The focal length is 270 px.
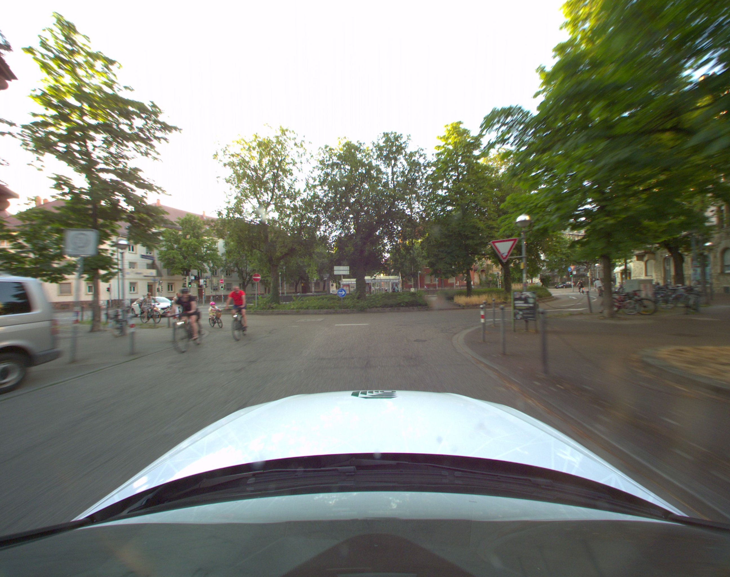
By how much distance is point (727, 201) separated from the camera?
27.4 feet

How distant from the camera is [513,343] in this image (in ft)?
22.1

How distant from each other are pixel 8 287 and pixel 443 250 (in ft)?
64.5

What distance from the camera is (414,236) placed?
18736mm

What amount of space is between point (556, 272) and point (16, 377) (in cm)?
9678

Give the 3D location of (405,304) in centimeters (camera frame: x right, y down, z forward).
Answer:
(236, 113, 1804)

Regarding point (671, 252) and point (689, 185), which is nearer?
point (689, 185)

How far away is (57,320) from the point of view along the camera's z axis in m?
5.28

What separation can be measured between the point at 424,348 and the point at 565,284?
68657 millimetres

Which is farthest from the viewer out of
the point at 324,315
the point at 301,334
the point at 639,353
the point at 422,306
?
the point at 422,306

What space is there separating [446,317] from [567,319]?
4.64m

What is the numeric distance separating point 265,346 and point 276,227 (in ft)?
36.7

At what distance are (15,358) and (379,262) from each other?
1968 cm

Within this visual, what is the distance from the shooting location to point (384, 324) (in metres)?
11.0

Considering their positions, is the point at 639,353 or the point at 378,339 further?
the point at 378,339

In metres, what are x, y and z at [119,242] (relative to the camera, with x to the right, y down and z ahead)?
(-9.12, -1.59, 9.95)

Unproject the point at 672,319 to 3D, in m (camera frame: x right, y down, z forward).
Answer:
(10.68, 1.13, 9.64)

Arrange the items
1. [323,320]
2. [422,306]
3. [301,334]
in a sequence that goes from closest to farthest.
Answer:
1. [301,334]
2. [323,320]
3. [422,306]

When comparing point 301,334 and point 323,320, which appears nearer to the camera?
point 301,334

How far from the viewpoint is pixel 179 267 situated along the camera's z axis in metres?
41.7

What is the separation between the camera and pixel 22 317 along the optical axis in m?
4.81

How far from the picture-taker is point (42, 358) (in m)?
5.04

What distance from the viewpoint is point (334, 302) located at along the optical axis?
19381mm
